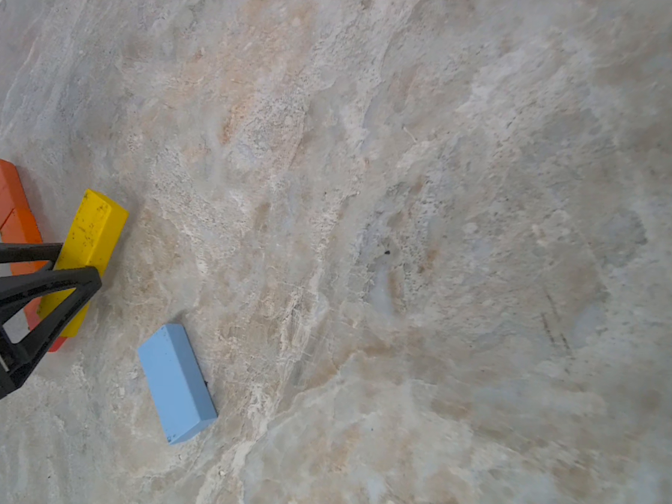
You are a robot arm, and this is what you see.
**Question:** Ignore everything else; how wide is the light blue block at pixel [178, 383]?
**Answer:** Around 3.3cm

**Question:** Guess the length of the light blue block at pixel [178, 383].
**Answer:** Around 6.3cm

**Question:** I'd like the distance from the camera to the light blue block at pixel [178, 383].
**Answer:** Around 23.5cm

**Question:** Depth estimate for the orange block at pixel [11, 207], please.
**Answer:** Around 34.4cm

